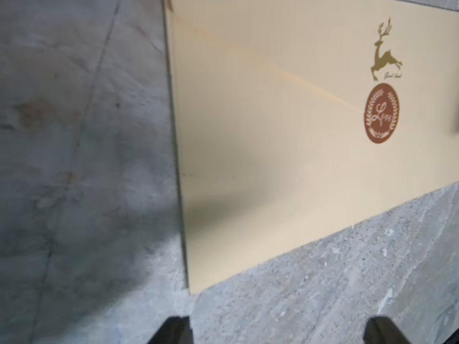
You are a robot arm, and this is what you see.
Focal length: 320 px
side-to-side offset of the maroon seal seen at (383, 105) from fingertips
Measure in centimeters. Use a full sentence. The lateral move that lines the hand up with the maroon seal seen at (383, 105) is 5.8 cm to the right.
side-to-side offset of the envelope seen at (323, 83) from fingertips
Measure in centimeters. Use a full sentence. The lateral move that lines the hand up with the envelope seen at (323, 83) is 2.1 cm to the right.
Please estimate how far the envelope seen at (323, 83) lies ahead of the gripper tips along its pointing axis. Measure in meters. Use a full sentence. In the pointing direction, the distance still to close between the jaws and the envelope seen at (323, 83) is 0.079 m.
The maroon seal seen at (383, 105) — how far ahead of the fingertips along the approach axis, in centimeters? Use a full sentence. Along where the gripper points, the separation between its tips and the maroon seal seen at (383, 105) is 10.2 cm.
